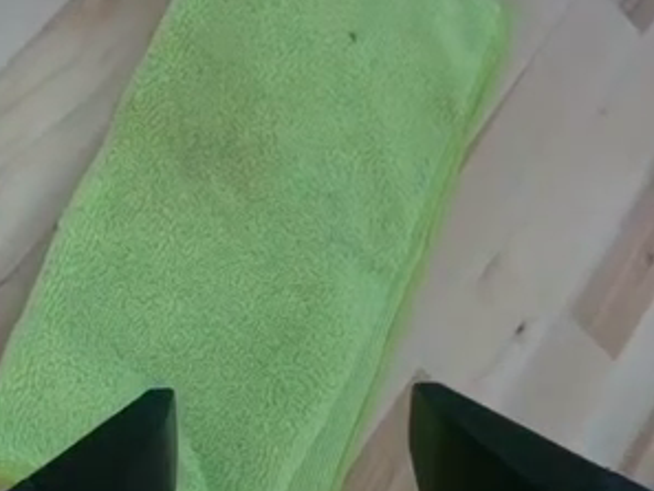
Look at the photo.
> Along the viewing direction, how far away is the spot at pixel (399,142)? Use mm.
343mm
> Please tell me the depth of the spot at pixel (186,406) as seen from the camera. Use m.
0.283m
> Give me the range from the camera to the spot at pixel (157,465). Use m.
0.083m
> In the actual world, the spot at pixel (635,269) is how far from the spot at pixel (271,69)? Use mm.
219mm
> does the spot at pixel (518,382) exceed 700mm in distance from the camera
no
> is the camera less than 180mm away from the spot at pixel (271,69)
no
